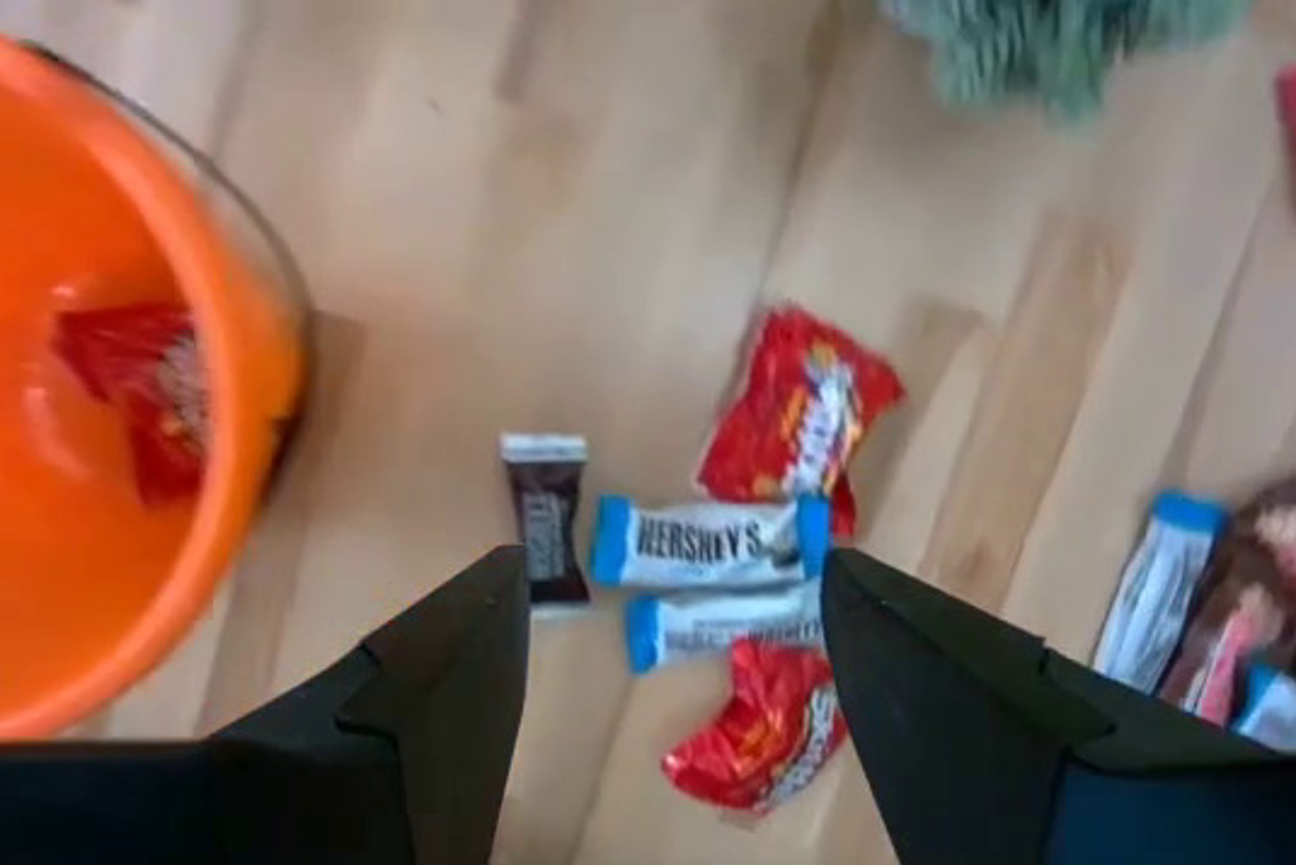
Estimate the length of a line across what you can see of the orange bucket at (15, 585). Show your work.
Actual span ≈ 14.2 cm
Edge pixels: (62, 71), (62, 725)
Apparent span = 725 - 71 = 654 px
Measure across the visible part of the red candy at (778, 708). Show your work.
Actual span ≈ 7.2 cm
Edge pixels: (720, 805), (814, 650)
Apparent span = √((814 - 720)² + (805 - 650)²) = 181 px
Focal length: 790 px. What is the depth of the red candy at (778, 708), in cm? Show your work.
Depth = focal length × actual span / apparent span = 790 × 7.2 / 181 = 31.4 cm
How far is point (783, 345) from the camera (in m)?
0.30
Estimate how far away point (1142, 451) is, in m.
0.32
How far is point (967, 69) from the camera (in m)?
0.21
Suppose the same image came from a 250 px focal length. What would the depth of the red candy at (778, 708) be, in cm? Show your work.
Depth = focal length × actual span / apparent span = 250 × 7.2 / 181 = 9.9 cm
